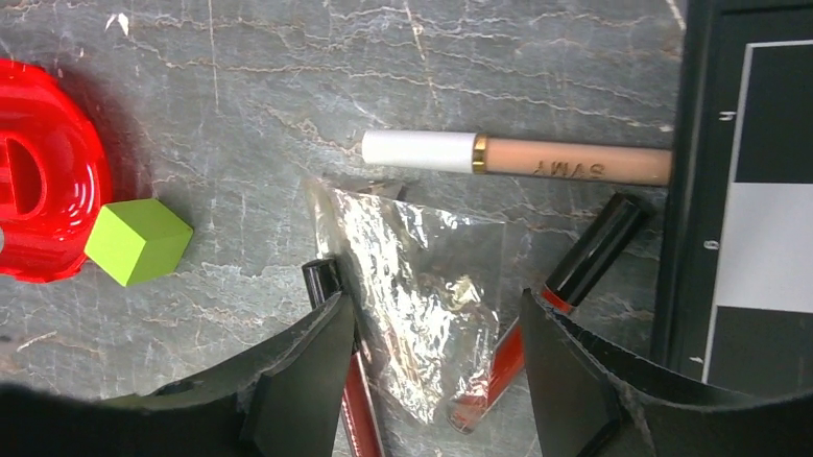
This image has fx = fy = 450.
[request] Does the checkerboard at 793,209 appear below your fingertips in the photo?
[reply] no
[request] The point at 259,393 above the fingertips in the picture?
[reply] no
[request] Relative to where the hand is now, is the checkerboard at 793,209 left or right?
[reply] right
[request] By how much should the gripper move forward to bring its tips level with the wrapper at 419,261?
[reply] approximately 0.9 in
